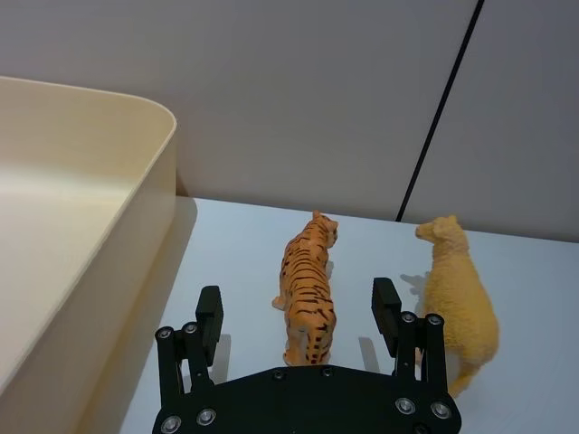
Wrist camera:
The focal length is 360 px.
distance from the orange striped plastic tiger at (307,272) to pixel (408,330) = 0.052 meters.
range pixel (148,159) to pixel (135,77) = 0.060 meters.
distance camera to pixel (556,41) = 0.214 meters.
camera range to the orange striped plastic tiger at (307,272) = 0.172 meters.
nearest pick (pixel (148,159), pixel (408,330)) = Pixel (408,330).
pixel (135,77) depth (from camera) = 0.251 meters.
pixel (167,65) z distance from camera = 0.244 meters.
